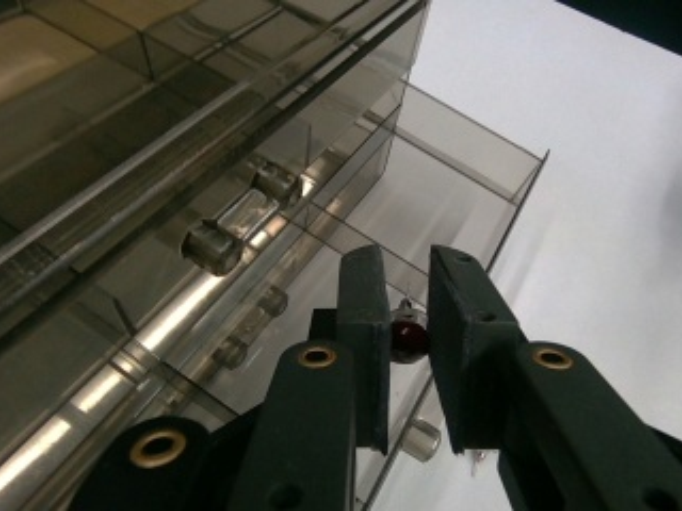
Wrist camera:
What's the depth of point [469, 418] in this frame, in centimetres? around 7.7 centimetres
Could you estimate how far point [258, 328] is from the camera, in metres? around 0.177 metres
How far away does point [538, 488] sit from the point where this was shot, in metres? around 0.063 metres
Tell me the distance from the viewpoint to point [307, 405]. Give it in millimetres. around 62 millimetres
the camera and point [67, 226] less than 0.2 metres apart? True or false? true
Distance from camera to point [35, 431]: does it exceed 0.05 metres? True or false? true
